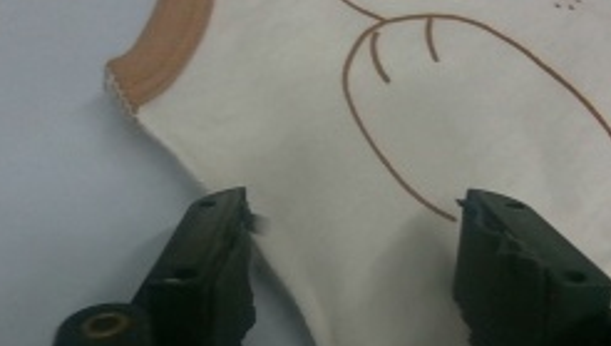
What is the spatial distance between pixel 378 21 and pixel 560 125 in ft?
0.17

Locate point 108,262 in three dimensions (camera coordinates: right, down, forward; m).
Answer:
(-0.040, 0.018, 0.108)

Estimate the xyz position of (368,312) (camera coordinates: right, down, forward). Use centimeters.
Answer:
(1.2, 2.7, 10.2)

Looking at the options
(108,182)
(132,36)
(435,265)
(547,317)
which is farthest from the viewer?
(132,36)

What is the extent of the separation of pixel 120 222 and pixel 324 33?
0.07 m

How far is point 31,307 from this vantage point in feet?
0.34

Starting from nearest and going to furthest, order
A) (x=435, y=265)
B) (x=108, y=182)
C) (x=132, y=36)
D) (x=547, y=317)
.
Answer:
1. (x=547, y=317)
2. (x=435, y=265)
3. (x=108, y=182)
4. (x=132, y=36)

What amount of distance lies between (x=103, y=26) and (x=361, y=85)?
67mm

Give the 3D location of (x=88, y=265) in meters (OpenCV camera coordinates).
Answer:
(-0.044, 0.019, 0.108)

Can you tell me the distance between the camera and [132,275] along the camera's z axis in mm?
107

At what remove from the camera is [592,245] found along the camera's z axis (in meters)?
0.11

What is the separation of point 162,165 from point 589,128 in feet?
0.32

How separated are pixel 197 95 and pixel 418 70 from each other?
0.173ft

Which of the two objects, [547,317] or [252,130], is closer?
[547,317]

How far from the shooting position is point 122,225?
11.2 cm

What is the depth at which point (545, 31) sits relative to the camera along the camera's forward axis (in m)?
0.14

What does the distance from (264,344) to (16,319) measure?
0.05 m

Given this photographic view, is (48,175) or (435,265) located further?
(48,175)

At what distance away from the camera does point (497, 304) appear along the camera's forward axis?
77 mm

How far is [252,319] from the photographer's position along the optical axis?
10.0cm

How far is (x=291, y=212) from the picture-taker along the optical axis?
0.11m

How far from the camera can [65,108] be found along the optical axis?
0.415 ft

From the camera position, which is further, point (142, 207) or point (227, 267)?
point (142, 207)
